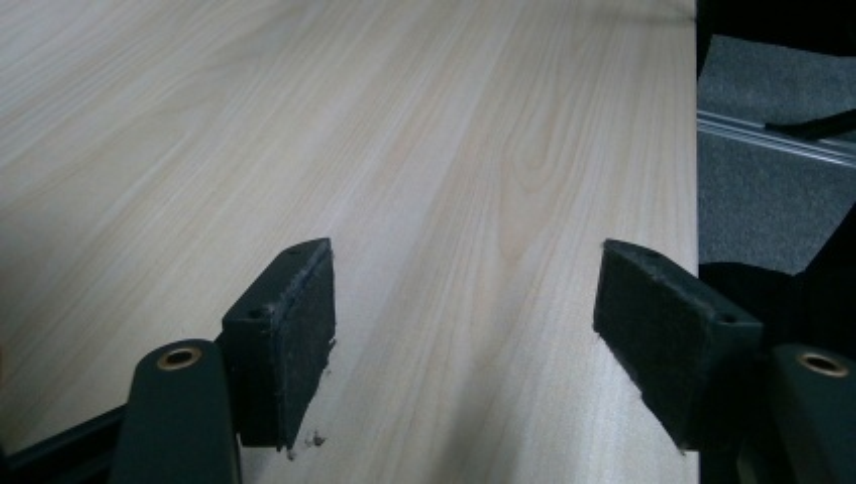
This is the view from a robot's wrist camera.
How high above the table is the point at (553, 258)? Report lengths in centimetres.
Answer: 0.0 centimeters
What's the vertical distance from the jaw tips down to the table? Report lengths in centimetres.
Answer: 4.4 centimeters
